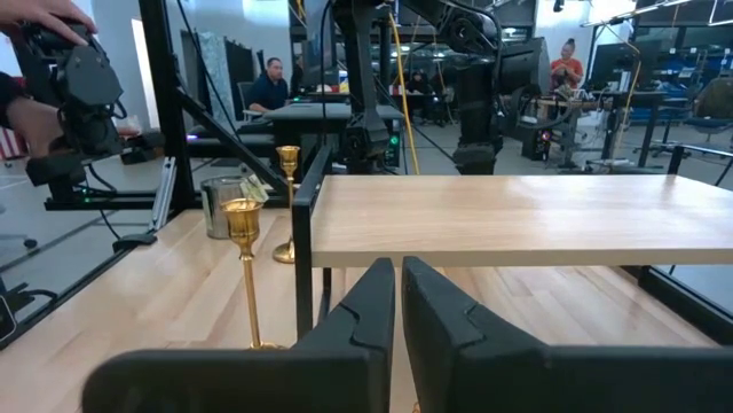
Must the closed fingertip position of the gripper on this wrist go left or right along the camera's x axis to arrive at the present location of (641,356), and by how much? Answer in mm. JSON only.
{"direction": "right", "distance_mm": 17}

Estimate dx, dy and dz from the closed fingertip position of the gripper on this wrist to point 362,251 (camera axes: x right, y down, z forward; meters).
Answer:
(-0.012, 0.009, 0.125)

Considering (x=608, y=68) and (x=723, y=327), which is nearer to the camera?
(x=723, y=327)

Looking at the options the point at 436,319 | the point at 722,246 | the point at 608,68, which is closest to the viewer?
the point at 436,319

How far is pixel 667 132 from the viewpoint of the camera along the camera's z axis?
300.8 centimetres

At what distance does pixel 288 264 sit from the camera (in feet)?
1.744

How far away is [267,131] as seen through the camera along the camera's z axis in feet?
4.029

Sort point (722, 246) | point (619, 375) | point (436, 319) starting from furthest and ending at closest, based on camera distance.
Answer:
point (722, 246), point (436, 319), point (619, 375)

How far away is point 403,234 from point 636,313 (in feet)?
1.124

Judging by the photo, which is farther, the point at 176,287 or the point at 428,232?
the point at 176,287

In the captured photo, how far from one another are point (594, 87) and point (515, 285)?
10.839 ft

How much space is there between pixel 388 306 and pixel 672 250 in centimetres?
25.9

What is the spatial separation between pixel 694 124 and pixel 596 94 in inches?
32.65

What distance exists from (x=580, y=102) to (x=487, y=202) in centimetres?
322.9

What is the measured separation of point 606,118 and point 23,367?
3.664 metres

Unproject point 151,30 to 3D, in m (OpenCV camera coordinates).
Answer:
(-0.355, -0.297, 0.617)

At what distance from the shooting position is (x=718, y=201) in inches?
13.25

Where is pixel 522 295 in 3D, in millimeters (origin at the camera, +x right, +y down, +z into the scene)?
(195, 107, 456)

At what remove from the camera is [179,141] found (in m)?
0.686

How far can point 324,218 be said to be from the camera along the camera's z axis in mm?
289

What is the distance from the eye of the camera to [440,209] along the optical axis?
0.308 m

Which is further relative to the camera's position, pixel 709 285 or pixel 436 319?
pixel 709 285

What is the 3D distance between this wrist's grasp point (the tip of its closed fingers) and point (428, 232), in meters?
0.158

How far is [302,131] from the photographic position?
108.8cm

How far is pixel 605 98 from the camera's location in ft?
9.585

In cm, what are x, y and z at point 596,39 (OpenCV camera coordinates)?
(189.8, -137.5, 301.4)

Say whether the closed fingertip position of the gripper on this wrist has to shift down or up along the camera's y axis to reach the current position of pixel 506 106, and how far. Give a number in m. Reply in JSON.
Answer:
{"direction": "up", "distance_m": 0.168}
